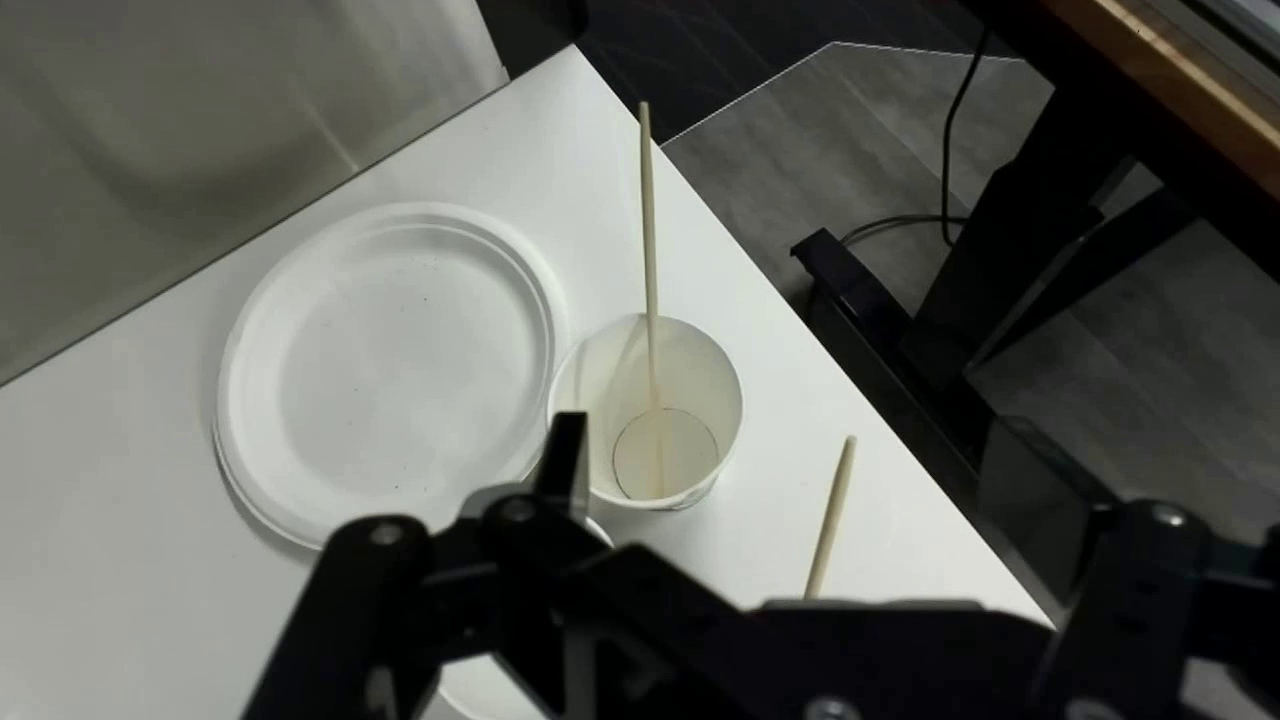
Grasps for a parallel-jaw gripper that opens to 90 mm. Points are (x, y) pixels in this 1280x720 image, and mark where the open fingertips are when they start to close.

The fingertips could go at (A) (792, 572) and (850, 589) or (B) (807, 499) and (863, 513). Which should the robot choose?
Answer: B

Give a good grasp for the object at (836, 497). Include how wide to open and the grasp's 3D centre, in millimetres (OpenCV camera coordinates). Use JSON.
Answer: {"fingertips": [[807, 498], [863, 517]], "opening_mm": 31, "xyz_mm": [104, 79, 402]}

